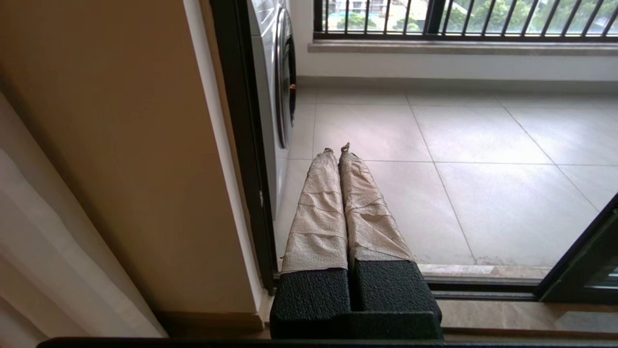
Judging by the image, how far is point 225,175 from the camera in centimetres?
58.6

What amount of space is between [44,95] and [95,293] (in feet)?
1.33

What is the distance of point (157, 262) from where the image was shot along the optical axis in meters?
0.77

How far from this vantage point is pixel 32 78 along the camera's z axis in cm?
47.9

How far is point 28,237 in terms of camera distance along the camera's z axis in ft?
1.73

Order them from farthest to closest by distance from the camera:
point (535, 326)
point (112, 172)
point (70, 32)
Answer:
point (535, 326) > point (112, 172) > point (70, 32)

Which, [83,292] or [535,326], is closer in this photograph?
[83,292]

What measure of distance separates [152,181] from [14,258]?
0.804ft

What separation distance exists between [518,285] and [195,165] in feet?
3.22

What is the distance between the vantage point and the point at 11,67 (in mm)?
472

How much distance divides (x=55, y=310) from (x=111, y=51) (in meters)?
0.51

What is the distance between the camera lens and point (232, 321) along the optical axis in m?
0.94

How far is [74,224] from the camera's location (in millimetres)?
593

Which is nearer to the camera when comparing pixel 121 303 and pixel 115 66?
pixel 115 66

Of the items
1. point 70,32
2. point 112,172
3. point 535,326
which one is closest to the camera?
point 70,32

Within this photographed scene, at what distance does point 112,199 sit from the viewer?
2.103 feet

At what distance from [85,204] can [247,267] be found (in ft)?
1.25

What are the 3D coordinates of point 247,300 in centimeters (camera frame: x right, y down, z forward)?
(-17.4, 34.1, 86.3)

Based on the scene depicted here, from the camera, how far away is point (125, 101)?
1.602 ft

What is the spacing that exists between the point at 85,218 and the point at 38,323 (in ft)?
0.68

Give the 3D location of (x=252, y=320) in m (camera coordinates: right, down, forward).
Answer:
(-0.171, 0.423, 0.923)

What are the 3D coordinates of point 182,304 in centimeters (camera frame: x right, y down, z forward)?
(-37.3, 37.0, 90.7)

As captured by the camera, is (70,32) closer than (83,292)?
Yes
